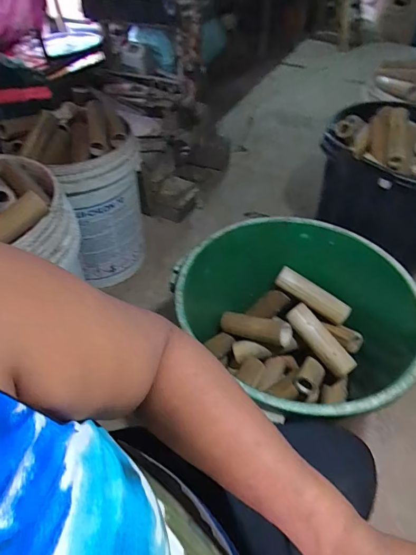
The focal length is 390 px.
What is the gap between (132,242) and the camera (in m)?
1.372

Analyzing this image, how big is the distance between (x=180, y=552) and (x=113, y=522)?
0.117 metres

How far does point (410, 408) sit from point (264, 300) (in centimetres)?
54.9

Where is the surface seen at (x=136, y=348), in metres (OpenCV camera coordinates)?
(-0.058, 0.057, 0.315)

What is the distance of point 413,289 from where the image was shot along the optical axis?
0.735 metres

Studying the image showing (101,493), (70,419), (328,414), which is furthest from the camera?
(328,414)

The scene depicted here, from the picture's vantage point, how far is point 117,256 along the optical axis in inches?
53.03

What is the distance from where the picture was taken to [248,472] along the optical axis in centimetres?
29.7

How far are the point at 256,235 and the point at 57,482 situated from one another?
0.689 meters

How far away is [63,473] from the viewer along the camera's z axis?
21.4 cm

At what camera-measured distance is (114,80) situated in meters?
1.928

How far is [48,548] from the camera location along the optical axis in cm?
18.8

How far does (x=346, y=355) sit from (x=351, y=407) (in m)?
0.309

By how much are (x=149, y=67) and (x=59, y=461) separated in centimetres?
221.8

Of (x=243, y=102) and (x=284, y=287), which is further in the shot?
(x=243, y=102)

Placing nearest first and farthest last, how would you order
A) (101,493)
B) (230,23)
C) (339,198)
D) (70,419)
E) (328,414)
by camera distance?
(101,493) < (70,419) < (328,414) < (339,198) < (230,23)

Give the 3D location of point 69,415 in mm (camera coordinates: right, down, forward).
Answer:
(-91, 90, 254)

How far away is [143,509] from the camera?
0.251 m

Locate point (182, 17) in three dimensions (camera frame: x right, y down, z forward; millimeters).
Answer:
(-114, -1157, 1725)

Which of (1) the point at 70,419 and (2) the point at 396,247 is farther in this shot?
(2) the point at 396,247

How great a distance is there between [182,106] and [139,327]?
1384 mm

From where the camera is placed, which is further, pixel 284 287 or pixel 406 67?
pixel 406 67

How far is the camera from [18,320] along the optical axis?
258 mm
